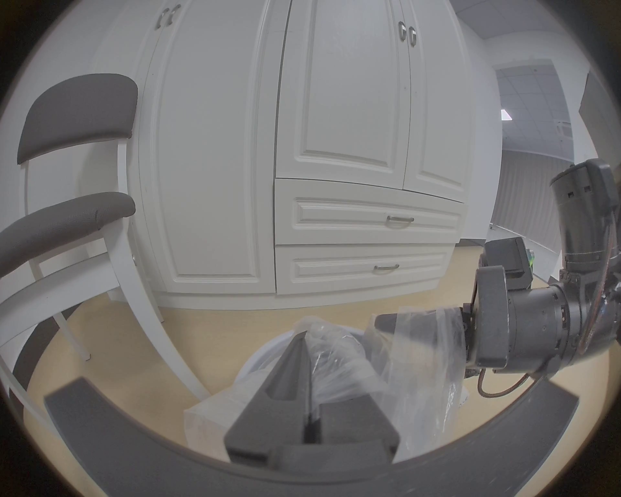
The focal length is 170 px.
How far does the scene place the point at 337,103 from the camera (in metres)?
0.354

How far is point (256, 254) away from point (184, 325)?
367 mm

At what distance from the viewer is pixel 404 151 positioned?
436mm

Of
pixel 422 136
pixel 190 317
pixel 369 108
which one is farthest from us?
pixel 190 317

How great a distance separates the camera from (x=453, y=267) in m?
0.973

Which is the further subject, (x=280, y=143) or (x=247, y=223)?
(x=247, y=223)

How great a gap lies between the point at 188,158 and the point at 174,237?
231 millimetres

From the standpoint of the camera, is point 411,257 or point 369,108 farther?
point 411,257

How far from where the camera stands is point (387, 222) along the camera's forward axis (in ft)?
1.665

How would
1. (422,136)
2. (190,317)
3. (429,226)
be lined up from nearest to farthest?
(422,136) → (190,317) → (429,226)

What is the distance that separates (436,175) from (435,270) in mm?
431

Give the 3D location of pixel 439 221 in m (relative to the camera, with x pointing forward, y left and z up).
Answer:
(0.547, -0.505, 0.107)

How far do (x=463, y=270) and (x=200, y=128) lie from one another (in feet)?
5.206

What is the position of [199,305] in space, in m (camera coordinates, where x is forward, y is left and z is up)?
(0.529, 0.404, -0.206)

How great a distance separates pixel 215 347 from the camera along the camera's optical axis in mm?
413

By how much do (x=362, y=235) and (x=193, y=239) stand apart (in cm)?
50.8

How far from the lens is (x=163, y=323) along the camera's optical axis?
443 mm

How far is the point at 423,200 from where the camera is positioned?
0.498 metres

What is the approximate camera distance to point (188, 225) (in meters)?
0.410

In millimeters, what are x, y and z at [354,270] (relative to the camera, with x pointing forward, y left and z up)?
(570, -156, -75)

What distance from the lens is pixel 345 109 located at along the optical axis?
364 millimetres

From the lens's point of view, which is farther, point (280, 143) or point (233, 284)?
point (233, 284)

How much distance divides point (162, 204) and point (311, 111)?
47.8 cm
